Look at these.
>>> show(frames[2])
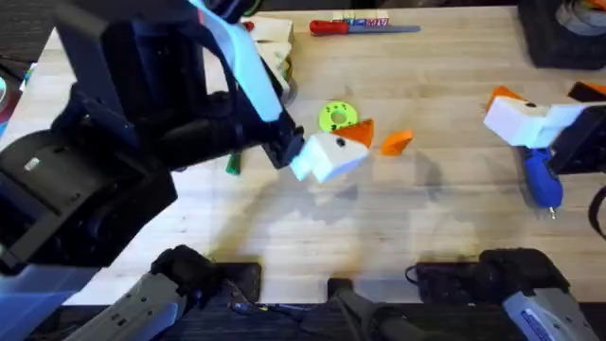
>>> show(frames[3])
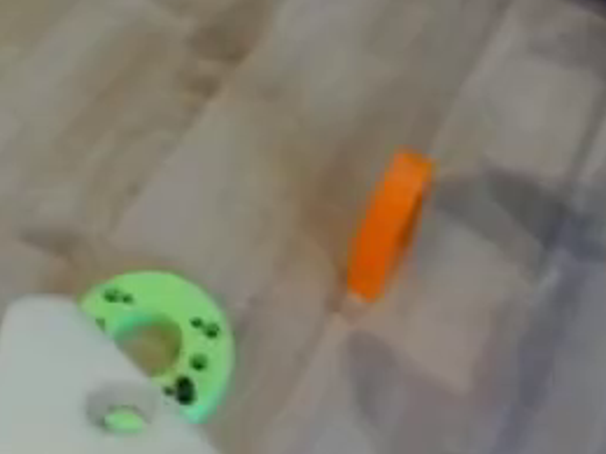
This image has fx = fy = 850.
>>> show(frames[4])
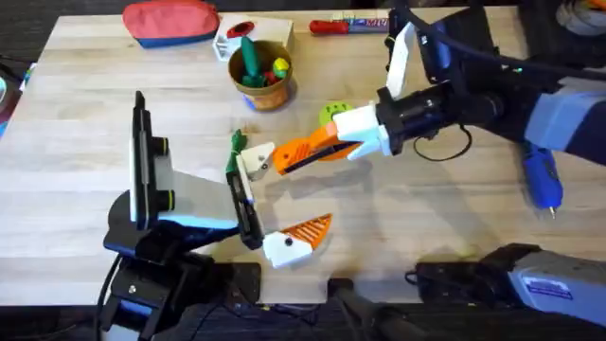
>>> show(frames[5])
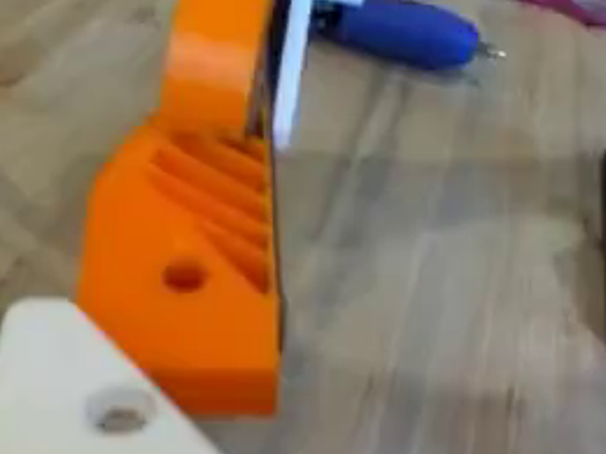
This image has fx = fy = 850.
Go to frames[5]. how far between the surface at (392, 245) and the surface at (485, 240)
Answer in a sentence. From the surface at (392, 245) to the surface at (485, 240) it is 2.3 inches.
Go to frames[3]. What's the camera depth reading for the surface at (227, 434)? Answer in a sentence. The range from the camera to the surface at (227, 434) is 17.1 inches.
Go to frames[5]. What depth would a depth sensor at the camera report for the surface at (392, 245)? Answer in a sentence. Looking through the camera, the surface at (392, 245) is about 18.7 inches away.
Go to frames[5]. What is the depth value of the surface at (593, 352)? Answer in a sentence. The distance from the camera to the surface at (593, 352) is 17.1 inches.
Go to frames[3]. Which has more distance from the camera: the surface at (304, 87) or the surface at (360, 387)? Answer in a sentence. Between the surface at (304, 87) and the surface at (360, 387), the one that lies farther from the camera is the surface at (304, 87).
